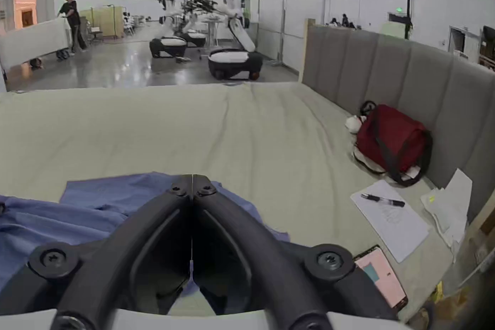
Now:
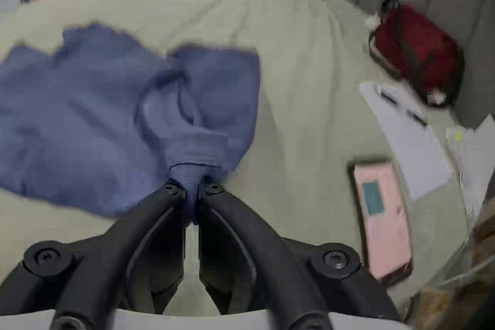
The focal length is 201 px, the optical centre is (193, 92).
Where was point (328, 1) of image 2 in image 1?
[312, 107]
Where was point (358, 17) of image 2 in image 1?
[339, 119]
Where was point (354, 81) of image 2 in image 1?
[346, 194]
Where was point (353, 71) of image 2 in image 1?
[345, 183]
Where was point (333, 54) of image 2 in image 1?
[328, 172]
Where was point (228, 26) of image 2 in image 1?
[244, 162]
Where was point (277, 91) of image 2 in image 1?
[297, 221]
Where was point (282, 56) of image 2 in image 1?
[293, 187]
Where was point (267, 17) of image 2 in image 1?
[271, 145]
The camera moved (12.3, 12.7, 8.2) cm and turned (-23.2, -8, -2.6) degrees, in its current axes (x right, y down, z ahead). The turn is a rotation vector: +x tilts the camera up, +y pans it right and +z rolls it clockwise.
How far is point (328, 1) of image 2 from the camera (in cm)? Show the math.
Match in image 1: (312, 107)
Lens distortion: too large to triangulate
Depth by eye ≈ 56.9 cm
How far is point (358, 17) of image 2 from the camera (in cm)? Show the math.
Match in image 1: (339, 119)
Lens distortion: too large to triangulate
Depth by eye ≈ 47.5 cm
